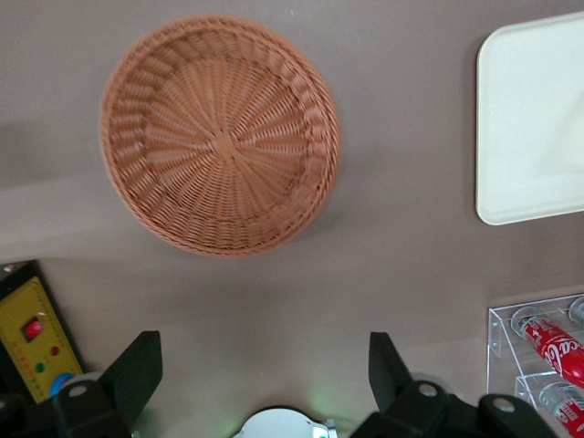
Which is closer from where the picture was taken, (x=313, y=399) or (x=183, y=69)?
(x=183, y=69)

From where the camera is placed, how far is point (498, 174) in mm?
505

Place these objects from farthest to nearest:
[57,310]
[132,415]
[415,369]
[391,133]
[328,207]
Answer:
[415,369]
[57,310]
[328,207]
[391,133]
[132,415]

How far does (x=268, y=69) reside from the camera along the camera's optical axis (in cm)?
43.8

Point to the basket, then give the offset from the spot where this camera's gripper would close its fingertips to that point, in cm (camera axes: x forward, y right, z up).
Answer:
[307, 196], offset (30.6, 2.9, 8.8)

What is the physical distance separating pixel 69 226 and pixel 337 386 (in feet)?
1.691

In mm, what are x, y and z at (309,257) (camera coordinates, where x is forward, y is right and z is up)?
(547, 24, -52)

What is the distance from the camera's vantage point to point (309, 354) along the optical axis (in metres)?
0.612

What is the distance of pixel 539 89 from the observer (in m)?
0.466

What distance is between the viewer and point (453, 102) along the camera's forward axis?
47.1 cm

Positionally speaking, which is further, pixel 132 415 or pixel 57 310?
pixel 57 310

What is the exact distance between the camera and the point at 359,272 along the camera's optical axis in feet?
1.831

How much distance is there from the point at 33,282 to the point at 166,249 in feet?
0.661

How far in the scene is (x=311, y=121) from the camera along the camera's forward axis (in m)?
0.449

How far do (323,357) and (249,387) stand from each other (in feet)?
0.481

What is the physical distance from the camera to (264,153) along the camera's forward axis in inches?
18.85

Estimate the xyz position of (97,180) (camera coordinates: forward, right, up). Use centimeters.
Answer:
(49.8, -27.9, 6.2)

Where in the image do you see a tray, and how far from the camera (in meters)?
(534, 129), 0.484 meters

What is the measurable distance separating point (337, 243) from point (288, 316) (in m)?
0.150
